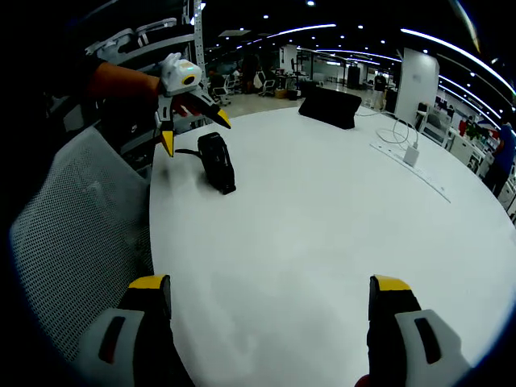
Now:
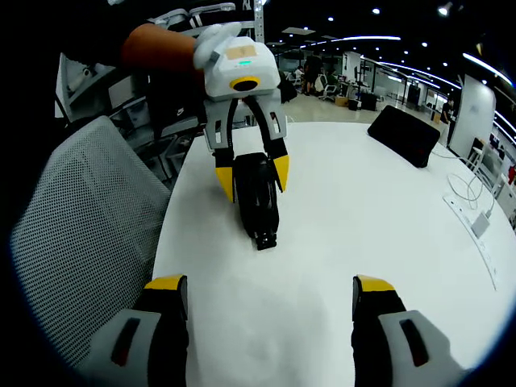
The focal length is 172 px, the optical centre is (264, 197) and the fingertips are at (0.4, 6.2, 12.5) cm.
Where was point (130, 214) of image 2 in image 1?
[118, 205]
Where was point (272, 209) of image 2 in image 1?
[228, 165]
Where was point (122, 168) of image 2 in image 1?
[109, 167]
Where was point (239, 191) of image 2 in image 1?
[203, 158]
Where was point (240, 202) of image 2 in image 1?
[205, 166]
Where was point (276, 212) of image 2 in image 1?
[231, 167]
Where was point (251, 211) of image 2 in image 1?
[213, 165]
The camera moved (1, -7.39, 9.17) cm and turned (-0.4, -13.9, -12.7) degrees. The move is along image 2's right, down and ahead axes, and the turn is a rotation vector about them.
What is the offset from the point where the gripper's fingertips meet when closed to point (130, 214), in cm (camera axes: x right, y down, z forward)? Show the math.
In image 1: (118, 205)
Lens distortion: too large to triangulate
Depth: about 19.4 cm
Right of the camera: about -19.7 cm
Down from the camera: about 2.4 cm
From the fingertips = (right, down, depth) - fingertips = (-19.7, 2.4, 19.4) - (0.4, 6.2, 12.5) = (-20.1, -3.8, 6.9) cm
If I closed now, would that point be between the fingertips? no
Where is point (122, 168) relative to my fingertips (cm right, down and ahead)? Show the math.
In image 1: (109, 167)
Lens distortion: too large to triangulate
Depth: about 19.4 cm
Right of the camera: about -22.0 cm
Down from the camera: about -4.6 cm
From the fingertips = (right, down, depth) - fingertips = (-22.0, -4.6, 19.4) - (0.4, 6.2, 12.5) = (-22.4, -10.8, 6.9) cm
If I closed now, would that point be between the fingertips? no
